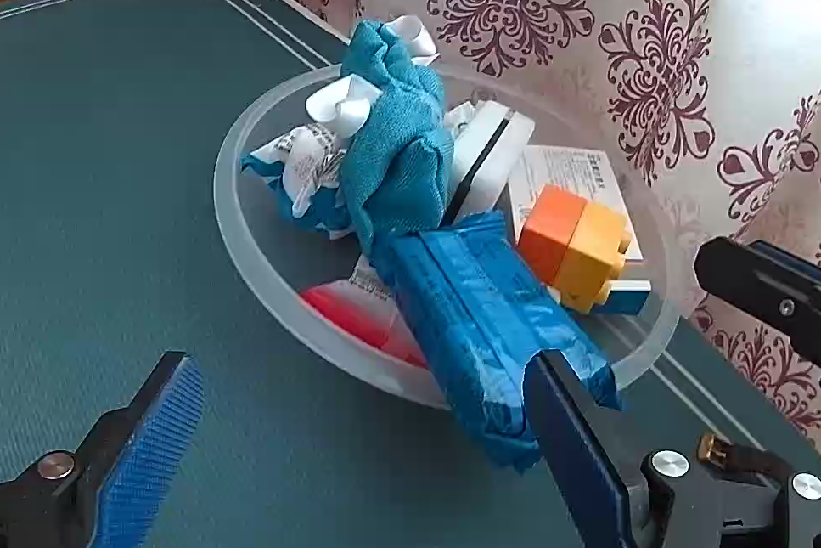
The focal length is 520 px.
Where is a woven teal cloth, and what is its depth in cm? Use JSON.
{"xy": [393, 174], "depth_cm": 18.2}
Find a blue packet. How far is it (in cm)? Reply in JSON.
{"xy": [478, 316], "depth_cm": 14.9}
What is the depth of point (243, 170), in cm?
22.2
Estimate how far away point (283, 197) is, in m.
0.231
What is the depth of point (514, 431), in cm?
12.3
